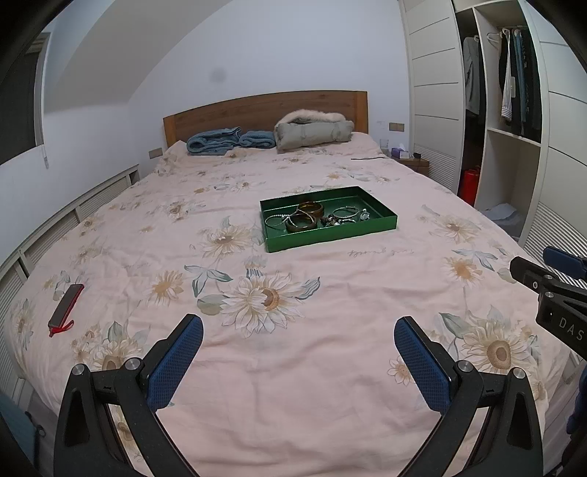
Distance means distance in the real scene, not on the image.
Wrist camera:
| the point at x=380, y=155–the point at x=371, y=285 distance | 1215 millimetres |
| Euclidean the point at x=271, y=442–the point at x=306, y=189 | 709 millimetres |
| sensor-to-point at x=371, y=285 distance | 348 millimetres |
| viewer distance to the point at x=380, y=155 | 1285 millimetres |
| viewer distance to the point at x=271, y=442 | 165 millimetres |
| nearer to lens (the point at x=306, y=189 / the point at x=479, y=192) | the point at x=306, y=189 |
| front-most of the point at x=230, y=69, the point at x=457, y=285 | the point at x=457, y=285 |
